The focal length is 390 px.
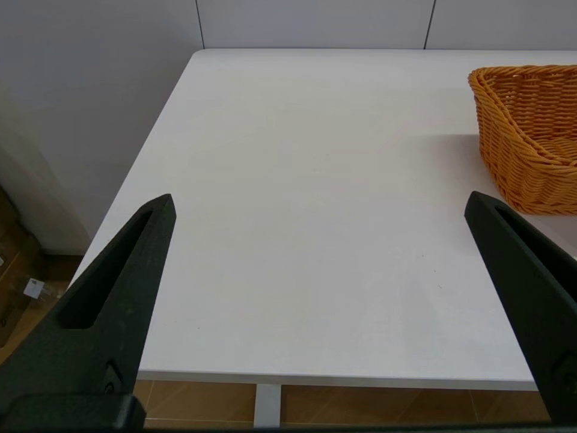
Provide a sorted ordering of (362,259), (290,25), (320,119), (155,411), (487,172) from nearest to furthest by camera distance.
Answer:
(362,259) < (487,172) < (320,119) < (290,25) < (155,411)

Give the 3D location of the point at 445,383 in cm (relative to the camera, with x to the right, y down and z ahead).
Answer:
(11.5, 12.3, 27.9)

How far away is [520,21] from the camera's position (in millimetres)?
652

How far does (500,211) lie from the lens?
0.106 meters

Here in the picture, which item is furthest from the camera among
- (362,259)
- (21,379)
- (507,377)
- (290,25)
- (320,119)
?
(290,25)

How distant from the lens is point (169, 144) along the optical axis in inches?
19.22

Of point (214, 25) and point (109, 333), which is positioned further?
point (214, 25)

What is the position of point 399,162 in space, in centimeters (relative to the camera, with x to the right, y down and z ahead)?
(13.2, -6.4, 45.7)

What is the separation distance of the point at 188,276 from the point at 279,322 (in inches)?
3.67

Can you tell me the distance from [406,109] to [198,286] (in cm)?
38.4

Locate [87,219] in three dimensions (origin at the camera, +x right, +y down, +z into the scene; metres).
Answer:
(-0.546, 0.008, 1.062)

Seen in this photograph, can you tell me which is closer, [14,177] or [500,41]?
[500,41]

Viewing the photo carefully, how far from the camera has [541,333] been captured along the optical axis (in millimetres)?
82

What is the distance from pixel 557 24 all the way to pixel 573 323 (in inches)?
31.20

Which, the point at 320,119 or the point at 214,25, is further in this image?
the point at 214,25

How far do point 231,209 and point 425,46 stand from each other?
0.508 metres

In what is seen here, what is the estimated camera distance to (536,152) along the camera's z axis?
12.63 inches

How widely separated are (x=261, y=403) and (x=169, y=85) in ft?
2.328

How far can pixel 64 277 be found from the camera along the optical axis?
3.916 ft

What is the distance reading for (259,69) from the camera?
2.082ft

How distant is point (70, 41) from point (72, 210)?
1.590 ft

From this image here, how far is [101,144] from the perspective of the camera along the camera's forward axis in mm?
873

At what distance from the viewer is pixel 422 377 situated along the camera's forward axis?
0.277 metres
